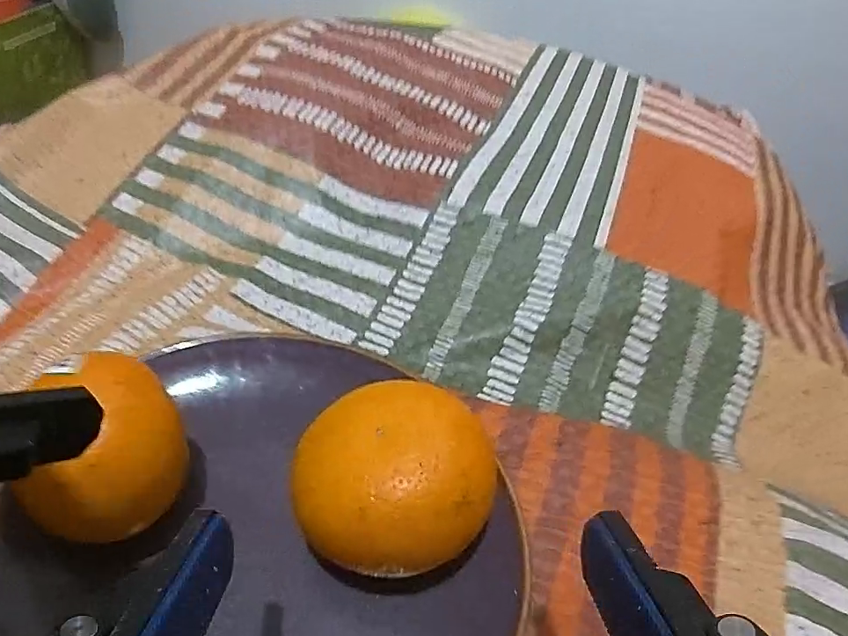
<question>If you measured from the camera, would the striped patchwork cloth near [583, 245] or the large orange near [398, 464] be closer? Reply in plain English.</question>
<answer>Comparing the striped patchwork cloth near [583, 245] and the large orange near [398, 464], the smaller distance from the camera belongs to the large orange.</answer>
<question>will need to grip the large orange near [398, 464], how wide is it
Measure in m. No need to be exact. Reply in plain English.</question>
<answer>From the image, the width of the large orange near [398, 464] is estimated at 0.06m.</answer>
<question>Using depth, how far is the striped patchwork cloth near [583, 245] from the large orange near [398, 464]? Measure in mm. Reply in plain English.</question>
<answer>Going straight from the striped patchwork cloth near [583, 245] to the large orange near [398, 464] covers 218mm.</answer>
